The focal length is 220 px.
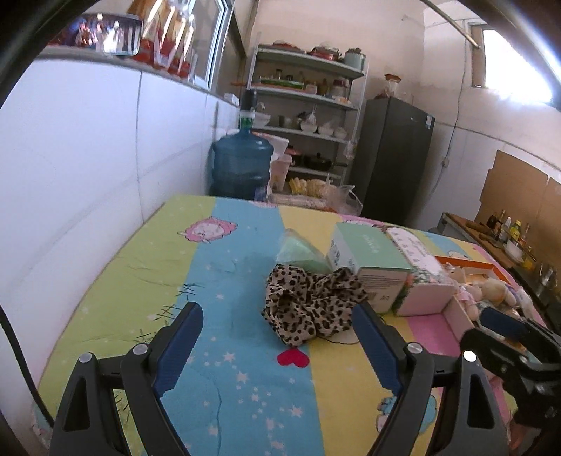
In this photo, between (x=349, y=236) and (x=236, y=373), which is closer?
(x=236, y=373)

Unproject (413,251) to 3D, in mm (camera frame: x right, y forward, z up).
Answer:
(173, 237, -8)

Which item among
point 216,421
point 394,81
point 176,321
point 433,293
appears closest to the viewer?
point 176,321

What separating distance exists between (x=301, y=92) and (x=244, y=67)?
2.101 ft

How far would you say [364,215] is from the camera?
6.213 feet

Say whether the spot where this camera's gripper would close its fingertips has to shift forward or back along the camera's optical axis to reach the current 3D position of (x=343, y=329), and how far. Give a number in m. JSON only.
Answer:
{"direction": "forward", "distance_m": 0.042}

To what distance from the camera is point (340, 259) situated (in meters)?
0.224

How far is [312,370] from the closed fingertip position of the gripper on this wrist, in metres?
0.080

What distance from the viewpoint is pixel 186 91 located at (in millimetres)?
399

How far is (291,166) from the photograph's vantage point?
180.2 cm

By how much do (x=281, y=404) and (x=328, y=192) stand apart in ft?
3.601

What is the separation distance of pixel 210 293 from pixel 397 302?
0.207m

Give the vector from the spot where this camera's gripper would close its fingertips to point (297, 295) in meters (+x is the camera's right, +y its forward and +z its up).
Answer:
(0.019, 0.080, -0.015)

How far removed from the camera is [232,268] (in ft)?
0.832

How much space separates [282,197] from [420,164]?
1.554 metres

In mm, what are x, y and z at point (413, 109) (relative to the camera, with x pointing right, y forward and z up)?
(1165, 1315, 1170)

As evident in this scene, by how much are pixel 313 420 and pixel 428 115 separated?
2.191 m

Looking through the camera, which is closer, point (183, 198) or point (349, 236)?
point (349, 236)

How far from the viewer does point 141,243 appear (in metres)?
0.265

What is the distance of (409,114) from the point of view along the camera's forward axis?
52.99 inches

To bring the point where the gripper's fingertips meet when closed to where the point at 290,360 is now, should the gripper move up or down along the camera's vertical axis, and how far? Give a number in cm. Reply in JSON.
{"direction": "down", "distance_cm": 6.2}

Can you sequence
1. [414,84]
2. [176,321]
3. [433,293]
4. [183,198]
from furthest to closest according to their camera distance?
1. [414,84]
2. [183,198]
3. [433,293]
4. [176,321]

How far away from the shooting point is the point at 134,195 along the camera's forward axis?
11.40 inches

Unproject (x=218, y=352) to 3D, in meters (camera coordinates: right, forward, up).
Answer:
(-0.050, 0.159, -0.089)

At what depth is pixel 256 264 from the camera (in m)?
0.266

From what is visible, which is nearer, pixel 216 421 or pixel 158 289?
pixel 216 421

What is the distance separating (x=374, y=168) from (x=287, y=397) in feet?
6.266
